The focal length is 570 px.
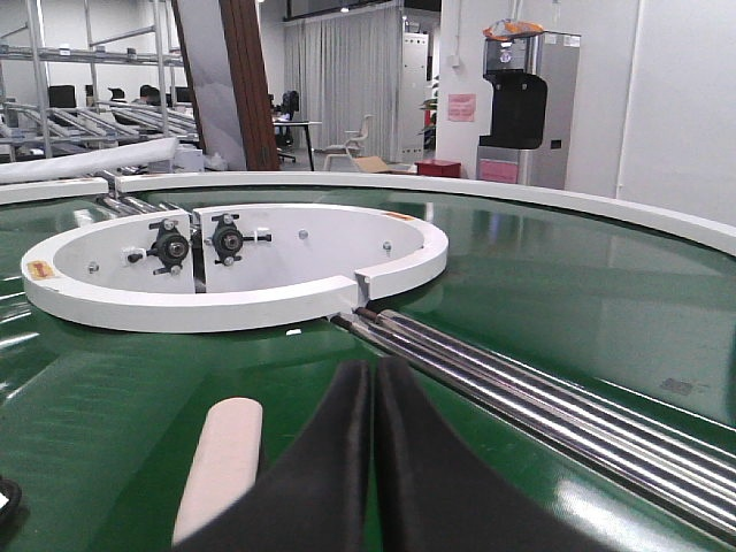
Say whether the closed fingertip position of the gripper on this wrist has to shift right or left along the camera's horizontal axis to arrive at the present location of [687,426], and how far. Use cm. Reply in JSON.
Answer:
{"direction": "right", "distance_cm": 26.2}

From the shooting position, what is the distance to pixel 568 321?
0.695m

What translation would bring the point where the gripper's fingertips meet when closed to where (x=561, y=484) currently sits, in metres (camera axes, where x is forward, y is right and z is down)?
(0.278, 0.135, 0.129)

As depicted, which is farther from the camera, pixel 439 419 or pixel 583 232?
pixel 583 232

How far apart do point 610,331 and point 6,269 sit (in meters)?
0.855

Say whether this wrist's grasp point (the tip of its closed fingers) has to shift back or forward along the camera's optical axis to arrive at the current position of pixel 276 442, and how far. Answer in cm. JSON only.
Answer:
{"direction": "forward", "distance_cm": 32.6}

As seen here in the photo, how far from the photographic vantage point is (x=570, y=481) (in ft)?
1.321

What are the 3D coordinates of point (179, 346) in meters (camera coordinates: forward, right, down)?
(0.603, -0.199, 0.095)

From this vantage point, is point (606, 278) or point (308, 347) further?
point (606, 278)

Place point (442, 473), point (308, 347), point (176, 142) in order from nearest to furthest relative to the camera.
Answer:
point (442, 473) < point (308, 347) < point (176, 142)

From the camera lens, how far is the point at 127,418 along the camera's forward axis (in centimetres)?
47.5

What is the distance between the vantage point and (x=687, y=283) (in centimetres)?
84.2

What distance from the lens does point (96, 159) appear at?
1.874 metres

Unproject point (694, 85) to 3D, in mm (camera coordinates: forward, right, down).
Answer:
(3106, 1764, -928)

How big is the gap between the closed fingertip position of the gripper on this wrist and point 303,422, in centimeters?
37.1

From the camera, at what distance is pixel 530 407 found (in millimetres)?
497

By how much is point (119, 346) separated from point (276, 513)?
0.599 metres

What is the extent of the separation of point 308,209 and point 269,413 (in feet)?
2.396

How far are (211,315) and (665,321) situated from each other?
1.771 ft

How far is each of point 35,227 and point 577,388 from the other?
3.513ft

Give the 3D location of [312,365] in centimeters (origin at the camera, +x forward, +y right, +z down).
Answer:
(57.1, -5.6, 10.9)

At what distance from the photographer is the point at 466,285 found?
2.706 feet

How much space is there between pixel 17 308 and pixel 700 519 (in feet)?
2.429

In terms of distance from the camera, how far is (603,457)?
16.87 inches

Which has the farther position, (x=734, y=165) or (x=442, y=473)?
(x=734, y=165)

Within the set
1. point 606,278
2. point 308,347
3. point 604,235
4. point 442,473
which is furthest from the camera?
point 604,235

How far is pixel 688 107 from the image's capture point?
3146 mm
